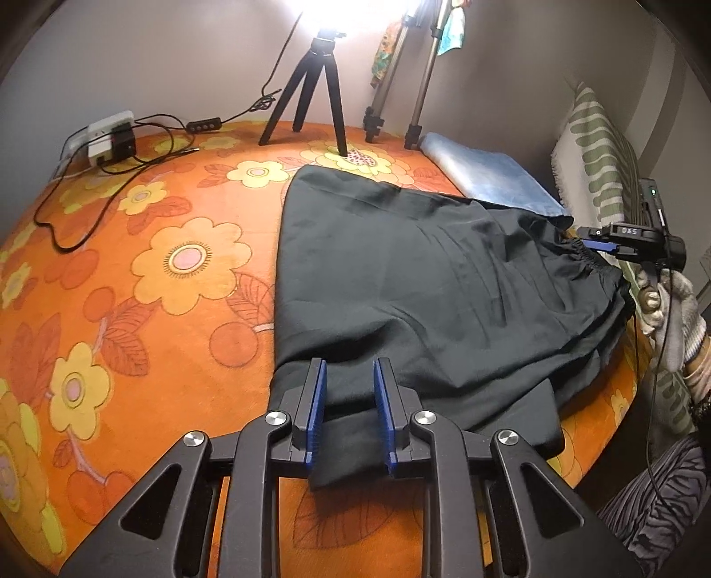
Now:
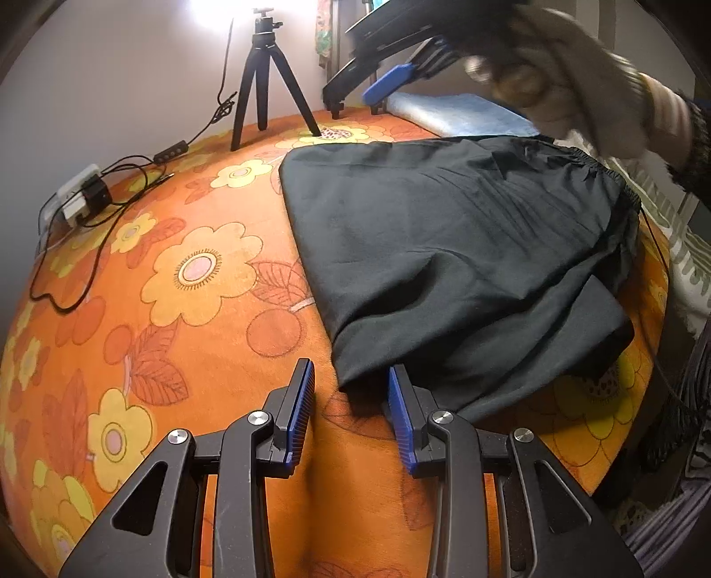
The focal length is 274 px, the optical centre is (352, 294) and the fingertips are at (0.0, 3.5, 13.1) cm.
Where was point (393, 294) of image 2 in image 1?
[337, 347]
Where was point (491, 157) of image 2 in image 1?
[495, 228]
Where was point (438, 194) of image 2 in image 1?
[424, 256]
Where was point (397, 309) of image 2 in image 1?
[336, 362]
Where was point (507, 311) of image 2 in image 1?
[442, 394]
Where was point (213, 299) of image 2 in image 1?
[192, 294]
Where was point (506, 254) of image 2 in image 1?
[465, 337]
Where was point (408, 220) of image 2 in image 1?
[383, 274]
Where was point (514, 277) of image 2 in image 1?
[461, 362]
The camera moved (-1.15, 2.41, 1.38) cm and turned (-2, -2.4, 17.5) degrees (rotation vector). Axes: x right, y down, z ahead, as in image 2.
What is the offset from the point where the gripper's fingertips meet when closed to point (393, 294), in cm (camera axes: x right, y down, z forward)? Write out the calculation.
Match in image 1: (337, 347)
Lens distortion: small
Without the rotation = (337, 347) rotated by (2, 2.4, -17.5) degrees = (363, 338)
Parallax in y = 338 - 294 = 44 px
Pixels from centre = 338 - 294 = 44 px
Depth = (focal length × move down - pixels from centre × move ahead) / parallax = (274 × 2.41 - 44 × 1.38) / 44 = (660.34 - 60.72) / 44 = 599.62 / 44 = 13.6 cm
Right of the camera = (x - centre x) × depth / focal length = (393 - 352) × 13.6 / 274 = 2.0 cm
Down from the camera = (y - centre y) × depth / focal length = (294 - 294) × 13.6 / 274 = 0.0 cm
Offset = (right, down, depth) - fingertips = (2.0, 0.0, 13.6) - (0.0, 3.5, 13.1) = (2.0, -3.5, 0.5) cm
Between the fingers? no
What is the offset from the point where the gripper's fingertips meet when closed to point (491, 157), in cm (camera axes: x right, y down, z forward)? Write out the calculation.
Match in image 1: (495, 228)
Lens distortion: too large to triangulate
Depth ≈ 24.5 cm
Right of the camera ≈ 15.3 cm
Down from the camera ≈ -15.0 cm
Offset = (right, down, depth) - fingertips = (15.3, -15.0, 24.5) - (0.0, 3.5, 13.1) = (15.3, -18.5, 11.4) cm
Between the fingers? no
